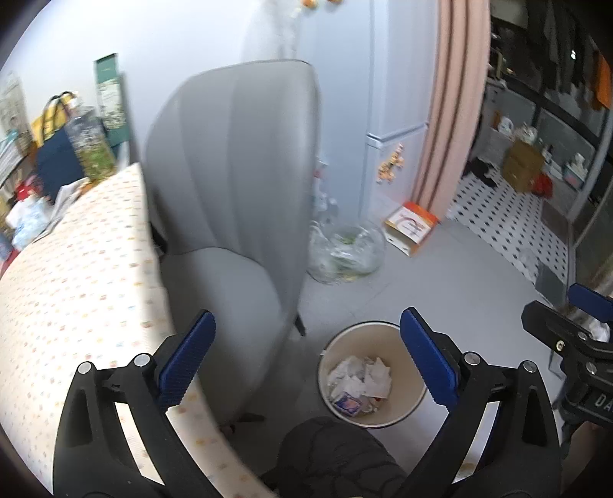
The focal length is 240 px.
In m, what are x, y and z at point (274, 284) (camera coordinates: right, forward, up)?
(-0.071, 0.524, -0.087)

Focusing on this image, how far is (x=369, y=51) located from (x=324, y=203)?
2.251 feet

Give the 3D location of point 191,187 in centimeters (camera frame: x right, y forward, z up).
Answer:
(-28.4, 52.4, 14.3)

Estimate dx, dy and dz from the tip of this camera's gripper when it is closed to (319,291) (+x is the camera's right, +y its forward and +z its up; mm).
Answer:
(58, 891, -169)

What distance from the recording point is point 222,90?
0.405m

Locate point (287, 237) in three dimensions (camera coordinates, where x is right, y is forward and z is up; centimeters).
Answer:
(-3.1, 38.4, 1.3)

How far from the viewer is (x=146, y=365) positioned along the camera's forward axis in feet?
0.197

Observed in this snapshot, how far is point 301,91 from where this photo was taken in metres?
0.302

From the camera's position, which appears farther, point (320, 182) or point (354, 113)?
point (320, 182)

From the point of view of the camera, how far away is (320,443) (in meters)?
0.256

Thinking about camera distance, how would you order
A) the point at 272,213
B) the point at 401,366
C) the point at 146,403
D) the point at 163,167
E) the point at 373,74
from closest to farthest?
the point at 146,403
the point at 272,213
the point at 163,167
the point at 401,366
the point at 373,74

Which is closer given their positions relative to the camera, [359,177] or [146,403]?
[146,403]

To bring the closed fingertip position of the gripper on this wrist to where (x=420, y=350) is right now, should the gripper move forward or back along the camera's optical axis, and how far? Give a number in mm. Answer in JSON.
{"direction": "back", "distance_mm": 44}

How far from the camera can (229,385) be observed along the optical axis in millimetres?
396

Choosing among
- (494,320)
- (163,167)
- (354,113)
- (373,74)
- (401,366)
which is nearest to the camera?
(163,167)

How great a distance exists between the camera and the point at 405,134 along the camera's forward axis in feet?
2.762

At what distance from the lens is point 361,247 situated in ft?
2.960

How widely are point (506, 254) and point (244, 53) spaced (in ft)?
5.833

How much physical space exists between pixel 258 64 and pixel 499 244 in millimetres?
1590

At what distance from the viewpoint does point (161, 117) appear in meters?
0.435

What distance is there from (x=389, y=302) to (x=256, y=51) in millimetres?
1228

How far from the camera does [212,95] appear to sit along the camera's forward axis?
16.25 inches

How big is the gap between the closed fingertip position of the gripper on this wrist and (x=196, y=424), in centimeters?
13.9

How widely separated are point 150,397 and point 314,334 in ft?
2.961

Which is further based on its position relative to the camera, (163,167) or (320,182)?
(320,182)

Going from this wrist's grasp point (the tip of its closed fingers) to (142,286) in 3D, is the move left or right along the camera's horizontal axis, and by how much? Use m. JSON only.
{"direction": "left", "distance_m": 0.178}

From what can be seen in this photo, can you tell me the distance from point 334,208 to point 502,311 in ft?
3.391
